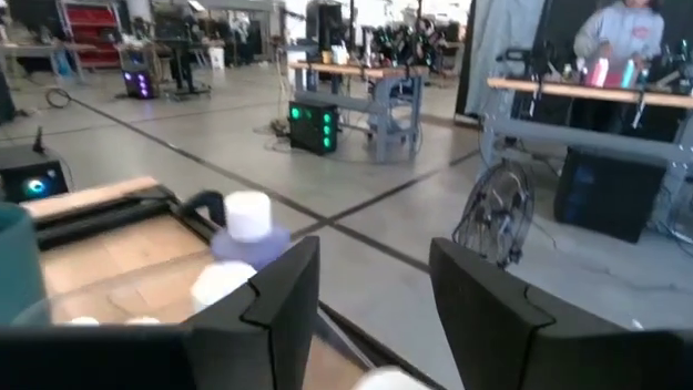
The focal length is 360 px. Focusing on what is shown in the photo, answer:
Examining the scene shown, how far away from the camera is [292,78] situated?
152.23 inches

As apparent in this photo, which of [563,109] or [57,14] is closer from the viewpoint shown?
[563,109]

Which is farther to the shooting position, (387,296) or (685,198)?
(685,198)

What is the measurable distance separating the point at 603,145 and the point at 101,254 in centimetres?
259.1

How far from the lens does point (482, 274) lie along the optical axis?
7.9cm

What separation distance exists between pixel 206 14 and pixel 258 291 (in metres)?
6.589

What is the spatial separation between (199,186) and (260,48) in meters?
4.126

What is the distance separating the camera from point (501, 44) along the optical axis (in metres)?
4.497

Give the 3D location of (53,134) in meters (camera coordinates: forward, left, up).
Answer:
(3.794, 3.131, 0.645)

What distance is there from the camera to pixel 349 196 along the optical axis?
2.639 metres

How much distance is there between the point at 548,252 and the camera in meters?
1.997

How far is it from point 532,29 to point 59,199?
195.96 inches

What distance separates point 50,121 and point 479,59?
538.6cm

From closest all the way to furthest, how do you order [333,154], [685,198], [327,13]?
[685,198]
[333,154]
[327,13]

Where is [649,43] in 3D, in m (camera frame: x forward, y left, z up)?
(2.503, -2.126, 1.062)

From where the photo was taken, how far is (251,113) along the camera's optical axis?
4.837 metres

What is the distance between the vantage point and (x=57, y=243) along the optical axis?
465mm

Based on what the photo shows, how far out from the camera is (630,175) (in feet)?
6.762

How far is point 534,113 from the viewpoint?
257.6 cm

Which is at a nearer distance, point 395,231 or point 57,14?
point 395,231

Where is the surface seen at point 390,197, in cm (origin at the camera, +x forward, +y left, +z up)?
(263.9, -32.3, -1.9)

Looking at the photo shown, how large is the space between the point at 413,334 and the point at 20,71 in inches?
286.59

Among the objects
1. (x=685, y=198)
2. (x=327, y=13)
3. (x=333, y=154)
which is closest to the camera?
(x=685, y=198)
